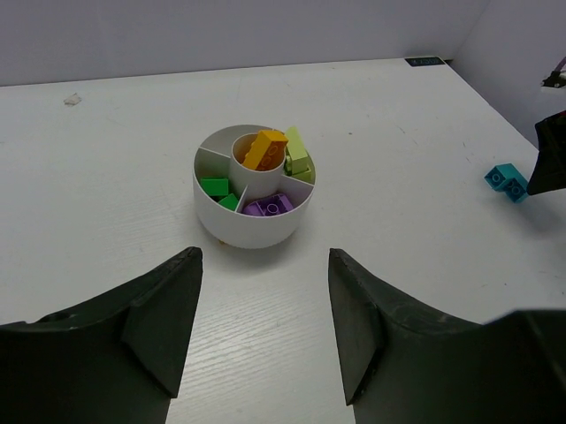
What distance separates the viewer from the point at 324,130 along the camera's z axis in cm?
61.9

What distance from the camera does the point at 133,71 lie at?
61.0cm

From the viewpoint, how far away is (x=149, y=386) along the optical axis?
0.089 metres

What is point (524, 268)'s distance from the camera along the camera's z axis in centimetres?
51.7

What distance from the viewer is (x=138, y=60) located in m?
0.599

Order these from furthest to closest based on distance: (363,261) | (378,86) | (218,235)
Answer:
(378,86)
(363,261)
(218,235)

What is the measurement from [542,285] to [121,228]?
0.598 meters

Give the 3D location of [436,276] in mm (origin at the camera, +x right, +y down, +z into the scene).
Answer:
(223, 86, 481)

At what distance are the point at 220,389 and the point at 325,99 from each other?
537 millimetres

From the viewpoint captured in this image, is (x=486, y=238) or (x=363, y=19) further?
(x=363, y=19)

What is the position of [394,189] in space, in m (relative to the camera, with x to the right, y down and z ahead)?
(0.193, -0.042, 0.565)

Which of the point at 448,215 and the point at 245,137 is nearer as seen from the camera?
the point at 245,137

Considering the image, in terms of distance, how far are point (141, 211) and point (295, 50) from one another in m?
0.464

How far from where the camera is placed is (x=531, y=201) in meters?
0.606

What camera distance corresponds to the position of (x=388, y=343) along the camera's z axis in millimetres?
68

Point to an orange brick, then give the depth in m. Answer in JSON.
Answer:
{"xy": [263, 148], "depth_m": 0.380}

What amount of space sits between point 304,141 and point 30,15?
444 mm

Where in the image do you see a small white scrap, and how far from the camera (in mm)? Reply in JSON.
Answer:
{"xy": [73, 99], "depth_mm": 559}

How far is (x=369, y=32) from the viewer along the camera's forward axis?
2.417 ft
